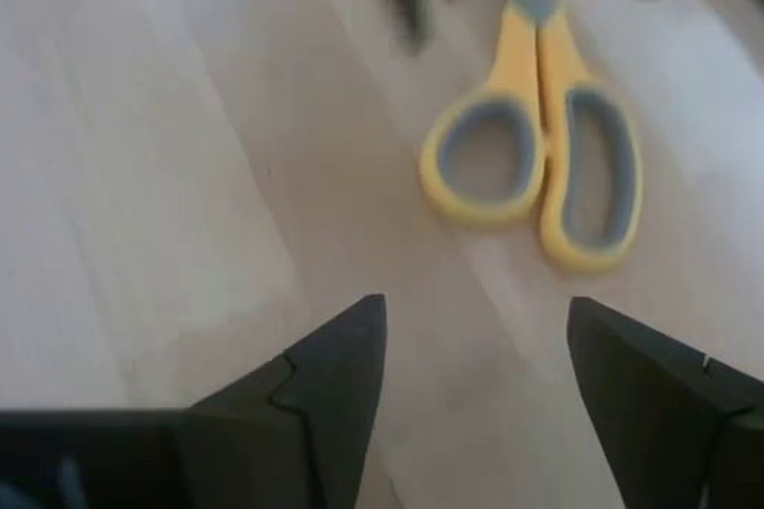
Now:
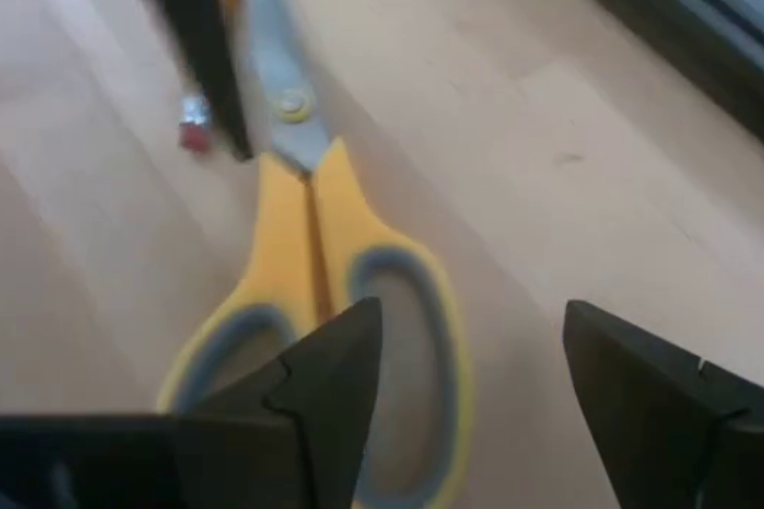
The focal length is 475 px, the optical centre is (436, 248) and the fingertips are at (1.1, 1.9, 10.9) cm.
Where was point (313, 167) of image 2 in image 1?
[543, 22]
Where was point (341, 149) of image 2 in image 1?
[563, 15]
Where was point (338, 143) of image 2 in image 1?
[561, 11]
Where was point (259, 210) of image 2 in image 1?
[501, 35]
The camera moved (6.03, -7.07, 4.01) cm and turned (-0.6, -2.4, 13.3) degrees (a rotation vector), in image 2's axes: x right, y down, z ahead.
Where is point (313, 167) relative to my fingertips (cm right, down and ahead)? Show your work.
Match in image 1: (543, 22)
Lens distortion: small
With the camera's turn undone = (543, 22) rotated by (0.6, 2.4, -13.3) degrees = (508, -7)
Disparity in x = 508 - 313 = 195 px
Pixels from centre = 508 - 436 = 72 px
Depth = (focal length × move right - pixels from centre × move ahead) / disparity = (475 × 6.03 - 72 × 4.01) / 195 = (2864.25 - 288.72) / 195 = 2575.53 / 195 = 13.2 cm
Right of the camera = (x - centre x) × depth / focal length = (313 - 436) × 13.2 / 475 = -3.4 cm
Down from the camera = (y - centre y) × depth / focal length = (167 - 248) × 13.2 / 475 = -2.3 cm
Offset = (right, down, depth) - fingertips = (-3.4, -2.3, 13.2) - (1.1, 1.9, 10.9) = (-4.5, -4.2, 2.3) cm
Would the fingertips close on that exact spot? no
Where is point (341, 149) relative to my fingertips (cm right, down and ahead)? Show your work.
Match in image 1: (563, 15)
Lens distortion: small
With the camera's turn undone = (563, 15) rotated by (0.6, 2.4, -13.3) degrees = (526, -19)
Disparity in x = 526 - 341 = 185 px
Pixels from centre = 526 - 436 = 90 px
Depth = (focal length × move right - pixels from centre × move ahead) / disparity = (475 × 6.03 - 90 × 4.01) / 185 = (2864.25 - 360.9) / 185 = 2503.35 / 185 = 13.5 cm
Right of the camera = (x - centre x) × depth / focal length = (341 - 436) × 13.5 / 475 = -2.7 cm
Down from the camera = (y - centre y) × depth / focal length = (149 - 248) × 13.5 / 475 = -2.8 cm
Offset = (right, down, depth) - fingertips = (-2.7, -2.8, 13.5) - (1.1, 1.9, 10.9) = (-3.8, -4.7, 2.6) cm
Would the fingertips close on that exact spot? no
